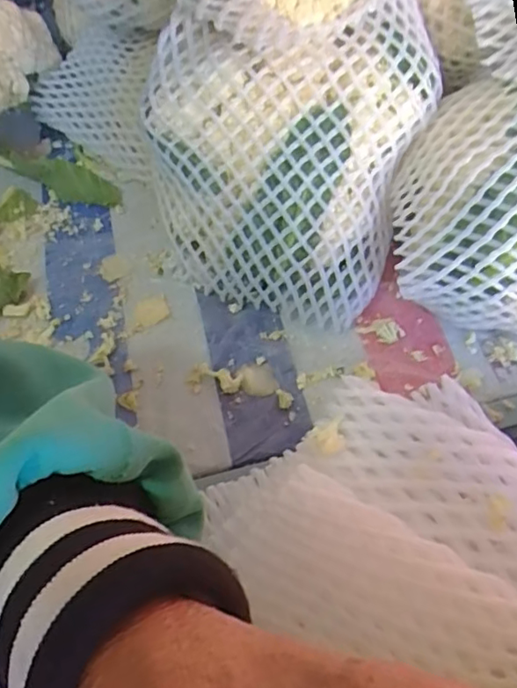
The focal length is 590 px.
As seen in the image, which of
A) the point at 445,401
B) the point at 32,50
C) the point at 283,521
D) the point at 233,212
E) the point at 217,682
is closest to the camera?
the point at 217,682

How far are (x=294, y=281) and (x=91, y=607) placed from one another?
0.314m

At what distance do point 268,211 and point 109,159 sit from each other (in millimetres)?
209

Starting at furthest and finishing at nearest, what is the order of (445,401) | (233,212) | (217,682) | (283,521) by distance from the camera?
1. (233,212)
2. (445,401)
3. (283,521)
4. (217,682)

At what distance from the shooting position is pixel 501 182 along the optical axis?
0.358m

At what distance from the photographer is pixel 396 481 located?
0.950 ft

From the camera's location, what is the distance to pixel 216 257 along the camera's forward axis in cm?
44.1

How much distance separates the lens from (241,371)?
42.5 centimetres

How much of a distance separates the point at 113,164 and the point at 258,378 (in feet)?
0.834

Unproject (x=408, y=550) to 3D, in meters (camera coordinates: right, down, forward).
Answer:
(0.064, 0.089, 0.253)

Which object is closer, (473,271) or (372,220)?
(473,271)

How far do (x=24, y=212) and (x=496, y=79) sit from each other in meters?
0.389

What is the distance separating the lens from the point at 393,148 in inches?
15.74

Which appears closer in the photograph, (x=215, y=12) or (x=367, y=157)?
(x=215, y=12)

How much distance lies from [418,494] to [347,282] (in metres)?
0.185

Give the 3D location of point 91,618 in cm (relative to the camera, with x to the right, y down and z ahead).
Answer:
(-3.8, 6.2, 13.3)

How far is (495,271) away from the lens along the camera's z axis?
14.26 inches

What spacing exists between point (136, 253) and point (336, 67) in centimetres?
21.7

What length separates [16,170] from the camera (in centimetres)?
51.9

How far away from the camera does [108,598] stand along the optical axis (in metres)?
0.136

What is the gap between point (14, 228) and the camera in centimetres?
50.5

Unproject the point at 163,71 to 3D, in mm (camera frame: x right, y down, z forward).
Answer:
(-65, -188, 402)

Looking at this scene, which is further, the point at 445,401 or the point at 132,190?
the point at 132,190
